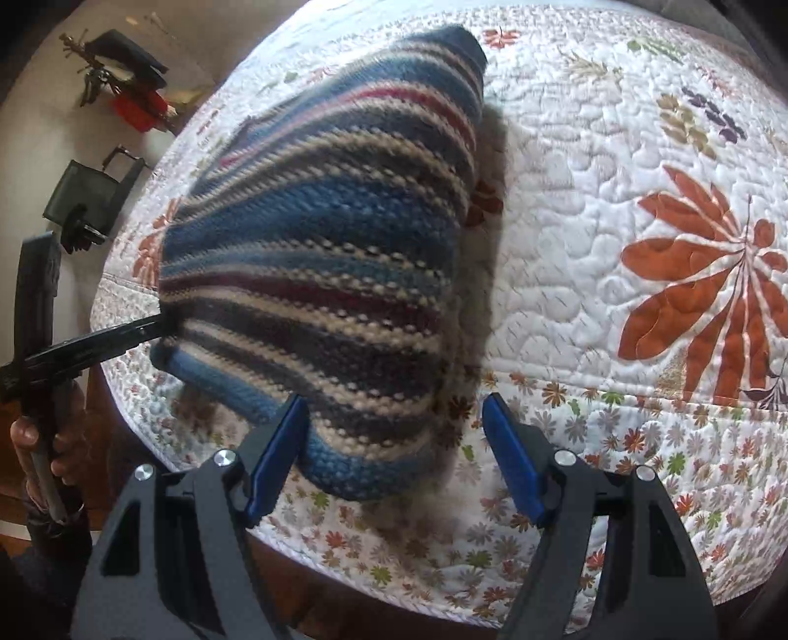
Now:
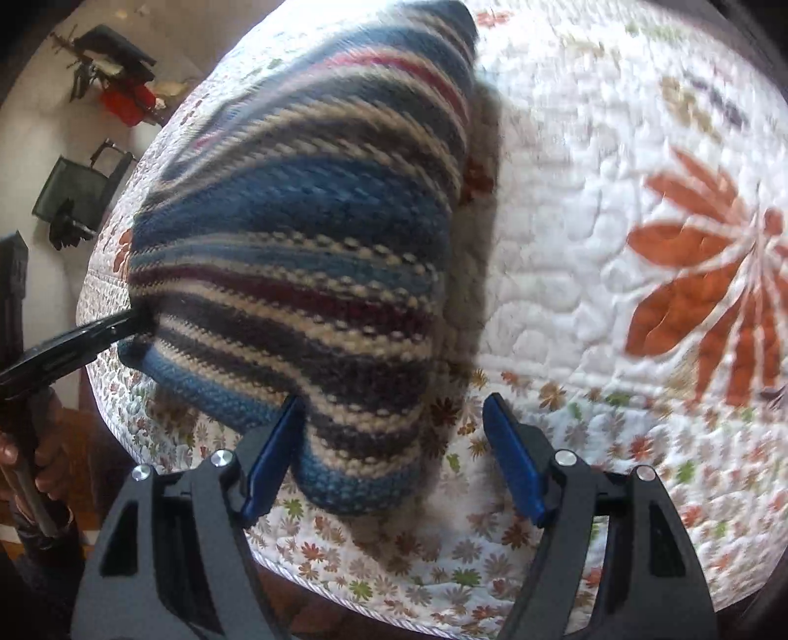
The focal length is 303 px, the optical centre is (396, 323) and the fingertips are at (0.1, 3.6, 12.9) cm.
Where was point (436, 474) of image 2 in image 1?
[452, 463]
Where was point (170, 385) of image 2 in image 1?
[201, 384]
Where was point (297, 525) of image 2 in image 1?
[322, 515]
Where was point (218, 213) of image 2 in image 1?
[251, 226]
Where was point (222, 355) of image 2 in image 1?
[245, 354]
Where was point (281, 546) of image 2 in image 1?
[306, 536]
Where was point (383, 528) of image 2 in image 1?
[404, 514]
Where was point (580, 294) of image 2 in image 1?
[579, 304]
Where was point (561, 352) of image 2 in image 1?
[561, 356]
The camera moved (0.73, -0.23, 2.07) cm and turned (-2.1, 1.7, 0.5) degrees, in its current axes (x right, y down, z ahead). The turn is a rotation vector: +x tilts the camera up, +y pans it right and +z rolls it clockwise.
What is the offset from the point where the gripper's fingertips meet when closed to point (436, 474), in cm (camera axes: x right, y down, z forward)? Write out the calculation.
Match in image 1: (452, 463)
Lens distortion: small
Corrected for the turn = (452, 463) rotated by (2.1, -1.7, -0.5) degrees = (443, 449)
Parallax in y = 449 - 474 = -25 px
Pixels from centre = 449 - 323 = 126 px
Depth = (focal length * move down - pixels from centre * move ahead) / parallax = (303 * (-0.23) - 126 * 2.07) / (-25) = (-69.69 - 260.82) / (-25) = -330.51 / (-25) = 13.2 cm
Right of the camera: about 1.9 cm
Down from the camera: about 7.3 cm
Offset = (right, down, depth) - fingertips = (1.9, 7.3, 13.2) - (0.1, 3.6, 12.9) = (1.8, 3.7, 0.3) cm
Between the fingers? no
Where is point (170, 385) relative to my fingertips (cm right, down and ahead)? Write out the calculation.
Match in image 1: (201, 384)
Lens distortion: too large to triangulate
Estimated depth: about 14.2 cm
Right of the camera: about -13.6 cm
Down from the camera: about 3.7 cm
Offset = (right, down, depth) - fingertips = (-13.6, 3.7, 14.2) - (0.1, 3.6, 12.9) = (-13.7, 0.1, 1.3) cm
Between the fingers? no
